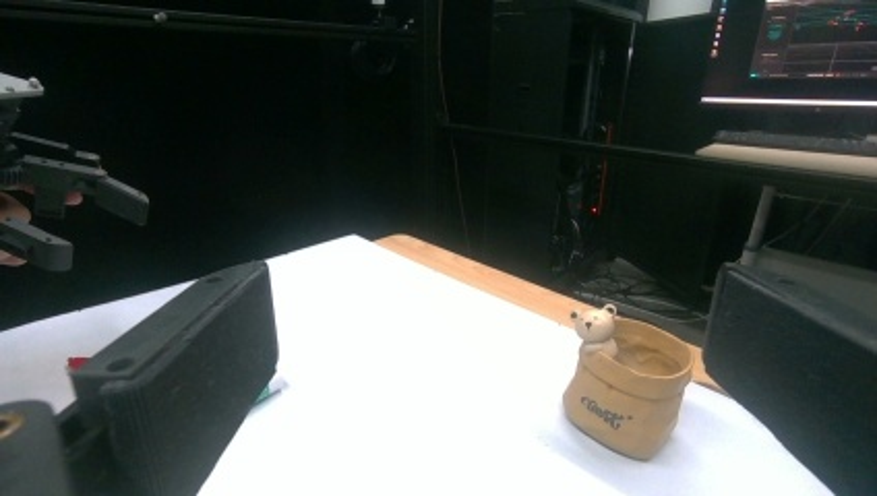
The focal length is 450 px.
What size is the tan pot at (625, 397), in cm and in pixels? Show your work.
Actual size: about 9.8 cm
Edges: (590, 436), (646, 323)
Size in the image = sqrt((646 - 590)^2 + (436 - 323)^2) = 126 px
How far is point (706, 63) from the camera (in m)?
1.375
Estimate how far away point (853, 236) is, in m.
1.515
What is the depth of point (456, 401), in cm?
38.1
